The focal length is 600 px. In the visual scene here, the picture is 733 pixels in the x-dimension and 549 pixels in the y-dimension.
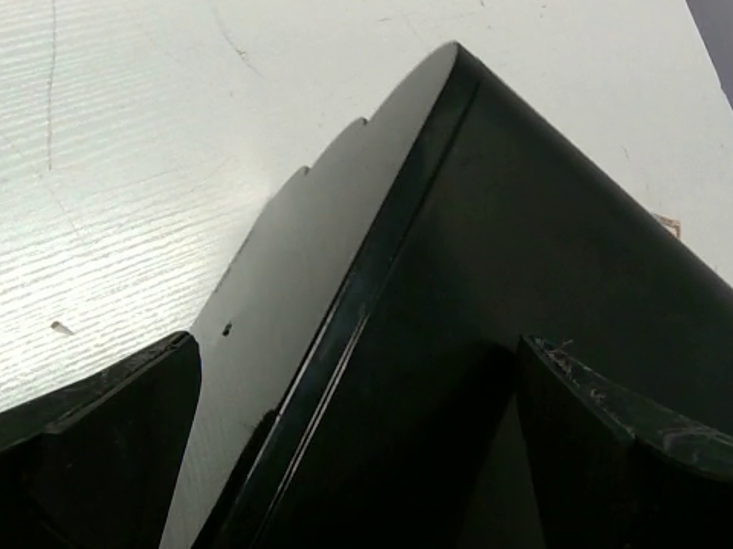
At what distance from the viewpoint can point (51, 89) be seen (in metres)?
0.28

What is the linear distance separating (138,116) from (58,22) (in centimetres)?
5.7

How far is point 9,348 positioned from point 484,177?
220 mm

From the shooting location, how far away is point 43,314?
26.6 cm

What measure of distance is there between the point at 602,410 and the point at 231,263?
243mm

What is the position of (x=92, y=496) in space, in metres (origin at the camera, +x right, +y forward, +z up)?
(-0.044, 0.095, -0.035)

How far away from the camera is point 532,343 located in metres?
0.13

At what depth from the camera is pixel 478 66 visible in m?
0.16

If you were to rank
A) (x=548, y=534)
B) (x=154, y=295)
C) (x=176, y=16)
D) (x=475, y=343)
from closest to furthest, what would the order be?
(x=548, y=534) → (x=475, y=343) → (x=154, y=295) → (x=176, y=16)

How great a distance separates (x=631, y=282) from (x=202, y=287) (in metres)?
0.20

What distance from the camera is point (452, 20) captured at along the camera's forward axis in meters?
0.41

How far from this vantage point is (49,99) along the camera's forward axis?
283 mm

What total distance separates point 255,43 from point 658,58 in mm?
368

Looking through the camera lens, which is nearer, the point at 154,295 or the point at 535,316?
the point at 535,316

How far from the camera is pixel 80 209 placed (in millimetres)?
281

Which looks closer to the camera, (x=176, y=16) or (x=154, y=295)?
(x=154, y=295)

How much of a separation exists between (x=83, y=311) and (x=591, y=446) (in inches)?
9.61

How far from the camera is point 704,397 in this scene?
0.18 meters

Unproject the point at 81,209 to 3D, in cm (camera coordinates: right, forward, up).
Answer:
(-13.3, 28.1, 3.0)

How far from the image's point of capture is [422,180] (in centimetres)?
14.3

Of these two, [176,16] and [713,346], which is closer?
[713,346]

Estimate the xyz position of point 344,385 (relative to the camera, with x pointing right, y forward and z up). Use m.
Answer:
(-0.005, 0.127, -0.023)

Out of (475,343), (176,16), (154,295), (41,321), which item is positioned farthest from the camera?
(176,16)
